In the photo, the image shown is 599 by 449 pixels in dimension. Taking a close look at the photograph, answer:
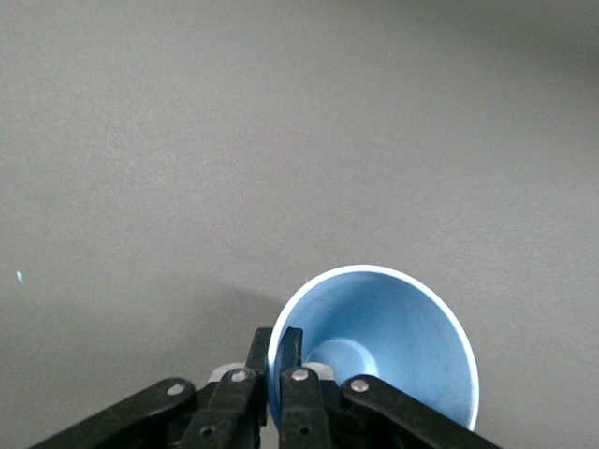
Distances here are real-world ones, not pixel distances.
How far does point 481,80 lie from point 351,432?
10.93 inches

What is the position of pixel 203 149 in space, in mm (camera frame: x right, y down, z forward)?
(-71, -57, 262)

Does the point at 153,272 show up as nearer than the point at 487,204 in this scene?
Yes

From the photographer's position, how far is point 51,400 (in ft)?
0.758

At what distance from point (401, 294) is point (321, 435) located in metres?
0.094

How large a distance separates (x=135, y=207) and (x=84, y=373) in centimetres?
11.4

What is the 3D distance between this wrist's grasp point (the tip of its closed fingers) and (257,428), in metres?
0.044

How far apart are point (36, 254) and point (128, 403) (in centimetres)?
19.3

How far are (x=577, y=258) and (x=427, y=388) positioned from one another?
18.1 centimetres

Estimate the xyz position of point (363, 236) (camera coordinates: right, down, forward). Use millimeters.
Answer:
(43, 5, 258)

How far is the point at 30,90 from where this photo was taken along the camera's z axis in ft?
0.858

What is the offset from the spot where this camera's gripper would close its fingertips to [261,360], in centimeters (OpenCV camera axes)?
(-0.5, -1.3, -3.0)

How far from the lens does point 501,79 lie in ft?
0.927

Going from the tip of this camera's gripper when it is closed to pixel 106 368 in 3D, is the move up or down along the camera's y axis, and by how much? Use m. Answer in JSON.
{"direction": "down", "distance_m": 0.029}

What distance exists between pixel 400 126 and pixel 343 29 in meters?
0.090

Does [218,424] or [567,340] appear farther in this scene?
[567,340]

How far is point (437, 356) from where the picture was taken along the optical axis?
16.5 centimetres

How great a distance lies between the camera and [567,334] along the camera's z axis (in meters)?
0.256

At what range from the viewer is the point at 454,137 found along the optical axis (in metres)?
0.273

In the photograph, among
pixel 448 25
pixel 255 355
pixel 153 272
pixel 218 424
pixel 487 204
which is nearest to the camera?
pixel 218 424

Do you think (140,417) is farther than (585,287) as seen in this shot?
No

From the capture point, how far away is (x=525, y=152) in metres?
0.275

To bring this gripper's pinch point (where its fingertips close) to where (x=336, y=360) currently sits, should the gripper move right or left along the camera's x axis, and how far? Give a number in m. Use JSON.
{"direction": "right", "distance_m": 0.031}

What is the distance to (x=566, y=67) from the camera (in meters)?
0.287

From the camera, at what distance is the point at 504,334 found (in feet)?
0.831

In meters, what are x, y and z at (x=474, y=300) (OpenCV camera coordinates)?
(0.122, 0.051, 0.256)

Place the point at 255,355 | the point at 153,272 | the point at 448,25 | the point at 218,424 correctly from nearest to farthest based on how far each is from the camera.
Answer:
the point at 218,424, the point at 255,355, the point at 153,272, the point at 448,25
